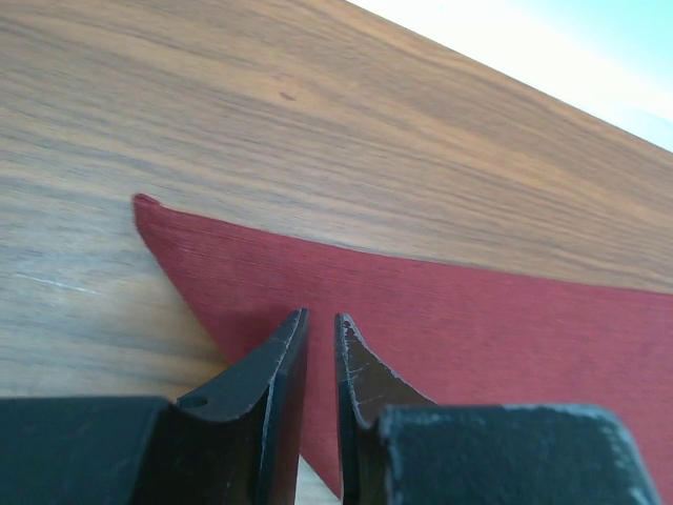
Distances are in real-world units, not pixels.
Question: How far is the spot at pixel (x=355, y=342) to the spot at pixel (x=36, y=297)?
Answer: 4.5 inches

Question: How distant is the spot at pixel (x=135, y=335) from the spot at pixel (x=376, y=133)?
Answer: 5.4 inches

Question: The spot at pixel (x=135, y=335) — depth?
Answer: 6.0 inches

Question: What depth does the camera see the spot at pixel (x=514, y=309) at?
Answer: 8.6 inches

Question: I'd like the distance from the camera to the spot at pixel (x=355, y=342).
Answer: 4.4 inches

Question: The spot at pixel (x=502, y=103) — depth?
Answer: 9.0 inches

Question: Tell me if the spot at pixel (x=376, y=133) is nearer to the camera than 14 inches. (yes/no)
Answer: yes

